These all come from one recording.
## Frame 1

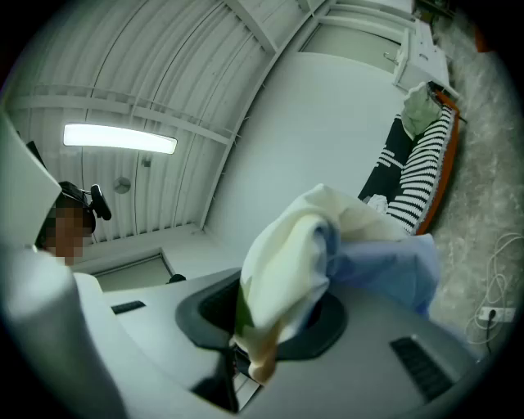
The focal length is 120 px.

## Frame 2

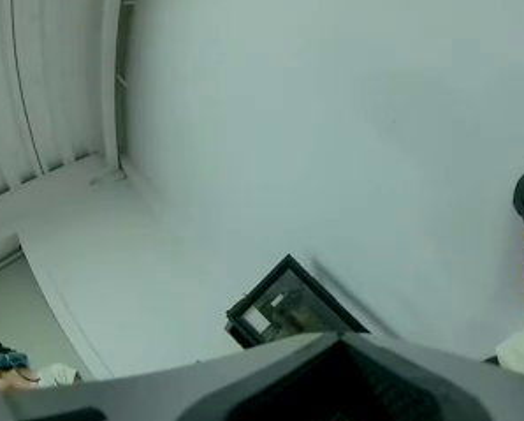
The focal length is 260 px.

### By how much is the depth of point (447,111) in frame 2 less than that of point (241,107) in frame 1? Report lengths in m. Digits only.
0.93

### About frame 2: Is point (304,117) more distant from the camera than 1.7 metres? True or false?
False.

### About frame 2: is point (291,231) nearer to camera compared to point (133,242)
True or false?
True.

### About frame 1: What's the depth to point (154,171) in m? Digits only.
1.21

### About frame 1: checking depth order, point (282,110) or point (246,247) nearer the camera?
point (282,110)

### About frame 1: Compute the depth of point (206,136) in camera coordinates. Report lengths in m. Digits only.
1.41

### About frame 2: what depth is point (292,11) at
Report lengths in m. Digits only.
0.76

